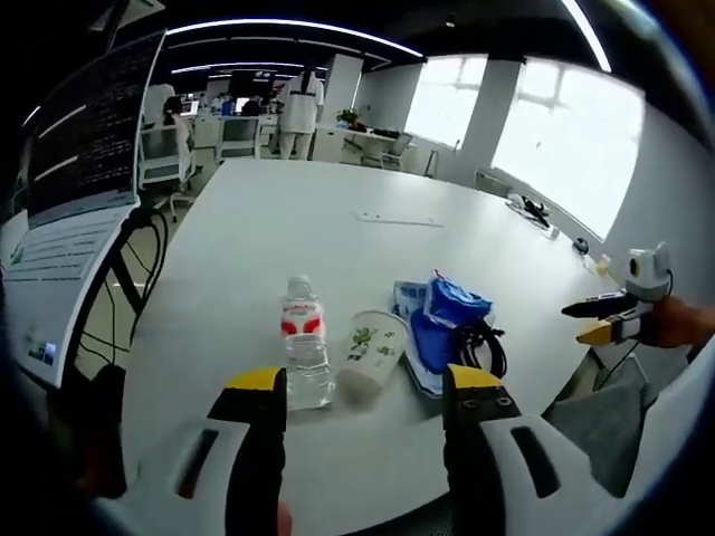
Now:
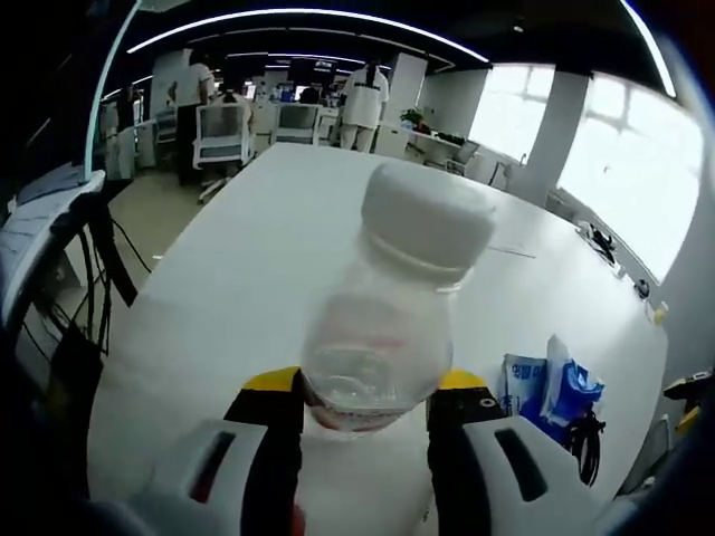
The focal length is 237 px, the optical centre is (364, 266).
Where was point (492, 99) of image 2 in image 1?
[426, 92]
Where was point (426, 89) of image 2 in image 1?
[362, 88]
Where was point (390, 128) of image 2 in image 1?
[327, 131]
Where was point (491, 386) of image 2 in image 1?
[387, 303]
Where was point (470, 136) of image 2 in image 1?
[406, 129]
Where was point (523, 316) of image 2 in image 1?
[420, 264]
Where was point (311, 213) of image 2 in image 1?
[261, 214]
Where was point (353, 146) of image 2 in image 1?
[292, 151]
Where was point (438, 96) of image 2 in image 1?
[374, 93]
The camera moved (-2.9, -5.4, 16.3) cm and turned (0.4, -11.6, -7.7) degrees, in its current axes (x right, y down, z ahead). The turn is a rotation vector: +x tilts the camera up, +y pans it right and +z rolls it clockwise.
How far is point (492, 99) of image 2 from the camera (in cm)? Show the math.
Match in image 1: (426, 92)
Lens distortion: too large to triangulate
Estimated depth ≈ 302.0 cm
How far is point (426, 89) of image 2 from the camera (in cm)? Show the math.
Match in image 1: (362, 88)
Lens distortion: too large to triangulate
Estimated depth ≈ 498.7 cm
